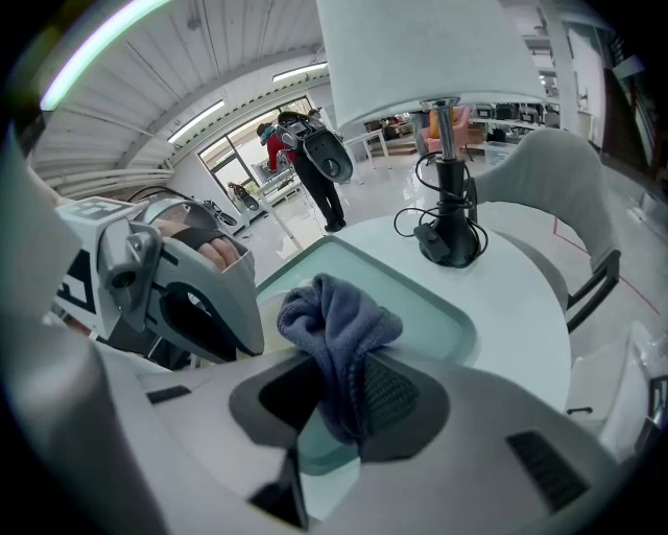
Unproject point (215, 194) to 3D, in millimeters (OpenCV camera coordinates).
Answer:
(-3234, -1884, 3355)

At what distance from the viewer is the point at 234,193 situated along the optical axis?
131.35 inches

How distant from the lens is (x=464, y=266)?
0.183 m

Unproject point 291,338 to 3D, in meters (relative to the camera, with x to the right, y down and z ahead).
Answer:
(-0.030, 0.047, 0.095)

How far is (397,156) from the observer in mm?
3018

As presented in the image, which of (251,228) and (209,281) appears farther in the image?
(251,228)

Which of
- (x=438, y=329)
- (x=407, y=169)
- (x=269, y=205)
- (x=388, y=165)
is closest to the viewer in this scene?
(x=438, y=329)

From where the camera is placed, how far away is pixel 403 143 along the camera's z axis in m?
2.870

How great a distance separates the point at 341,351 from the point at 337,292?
0.038 metres

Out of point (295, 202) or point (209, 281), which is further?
point (295, 202)

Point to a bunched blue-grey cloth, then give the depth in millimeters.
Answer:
[337,320], 98 millimeters

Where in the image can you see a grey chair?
(569, 208)

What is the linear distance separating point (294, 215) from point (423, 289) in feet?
9.903

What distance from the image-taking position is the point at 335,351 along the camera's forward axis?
3.47 inches

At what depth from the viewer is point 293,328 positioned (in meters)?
0.097

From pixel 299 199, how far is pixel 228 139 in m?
2.700

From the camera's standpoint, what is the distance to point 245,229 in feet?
12.473

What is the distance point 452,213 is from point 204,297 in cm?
26.8

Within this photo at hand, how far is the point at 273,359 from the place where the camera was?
0.233 ft
